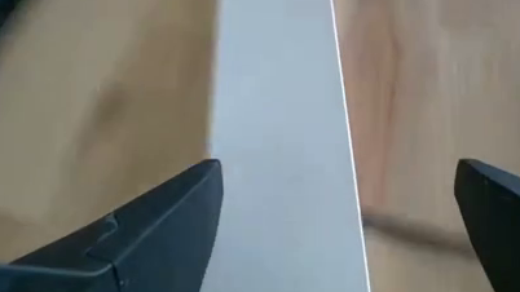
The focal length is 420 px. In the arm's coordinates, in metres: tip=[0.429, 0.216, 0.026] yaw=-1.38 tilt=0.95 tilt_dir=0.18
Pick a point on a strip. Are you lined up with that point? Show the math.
Strip: at (278, 69)
Where the gripper would land, going straight down: (334, 219)
Gap right in the picture: about -0.020 m
Gap up in the picture: about 0.058 m
Picture right, in the arm's axes = (cos(yaw), sin(yaw)) = (cos(-1.38), sin(-1.38)) = (0.190, -0.982)
Picture up, in the arm's axes = (-sin(yaw), cos(yaw)) = (0.982, 0.190)
Move = gap right * picture right + gap up * picture up = -0.020 * (0.190, -0.982) + 0.058 * (0.982, 0.190) = (0.053, 0.031) m
New position = tip + move = (0.429, 0.216) + (0.053, 0.031) = (0.482, 0.247) m
Distance to move = sqrt(0.053^2 + 0.031^2) = 0.061 m
Lined up (within 0.02 m)? 0.061 >= 0.02, so no
